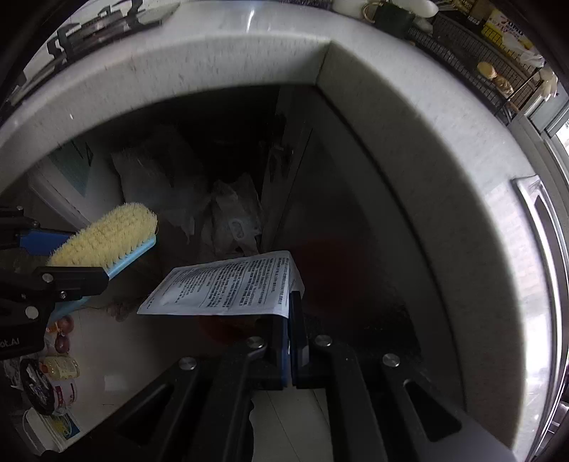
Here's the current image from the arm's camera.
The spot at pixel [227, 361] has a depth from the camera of 6 cm.
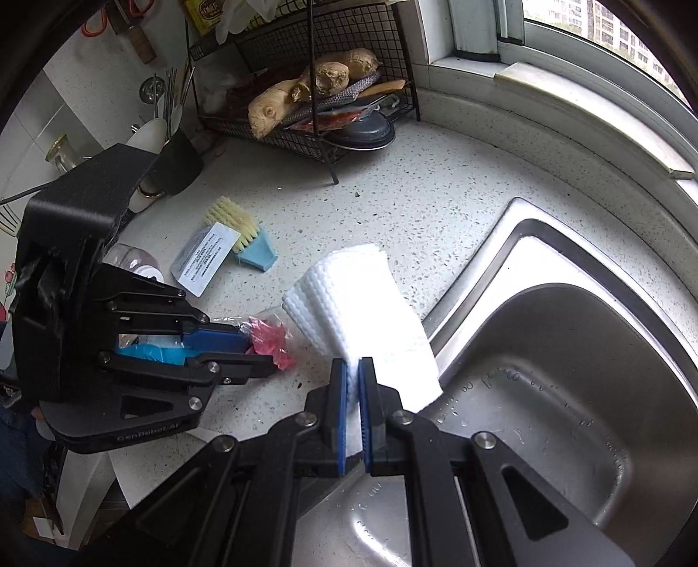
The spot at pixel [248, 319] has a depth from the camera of 17 cm.
